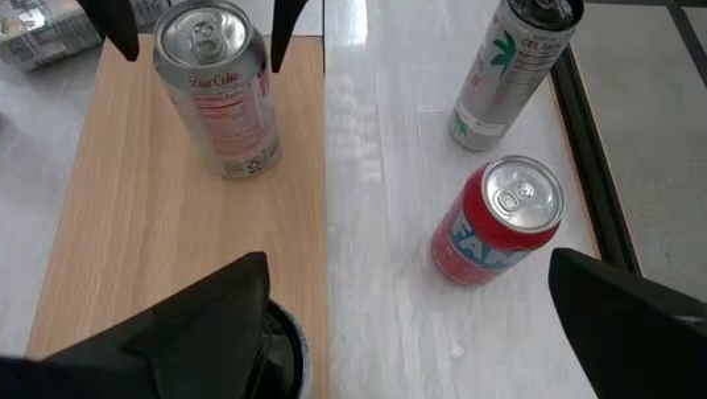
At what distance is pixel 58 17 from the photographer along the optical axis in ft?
1.301

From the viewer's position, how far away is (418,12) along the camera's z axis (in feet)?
1.637

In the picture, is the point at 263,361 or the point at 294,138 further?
the point at 294,138

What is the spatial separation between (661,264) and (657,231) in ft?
0.365

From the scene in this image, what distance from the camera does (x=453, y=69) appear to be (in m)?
0.465

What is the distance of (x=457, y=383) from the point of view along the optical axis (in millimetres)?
331

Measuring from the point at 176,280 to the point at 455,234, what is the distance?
0.200 m

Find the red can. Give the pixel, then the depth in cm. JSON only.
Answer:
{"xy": [497, 222], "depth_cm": 25.9}

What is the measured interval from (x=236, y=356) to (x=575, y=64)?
49.2cm

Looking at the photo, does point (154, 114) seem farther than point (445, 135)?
No

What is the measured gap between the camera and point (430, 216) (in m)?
0.390

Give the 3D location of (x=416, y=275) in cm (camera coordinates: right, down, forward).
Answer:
(5.4, 6.5, 36.5)

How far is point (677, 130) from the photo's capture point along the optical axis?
1.503 meters

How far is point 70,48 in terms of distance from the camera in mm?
418

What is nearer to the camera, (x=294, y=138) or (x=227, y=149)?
(x=227, y=149)

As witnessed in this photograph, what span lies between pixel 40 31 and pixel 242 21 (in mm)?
259

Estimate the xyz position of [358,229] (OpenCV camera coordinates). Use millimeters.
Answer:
(5, 26, 380)

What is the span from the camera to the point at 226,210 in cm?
33.1
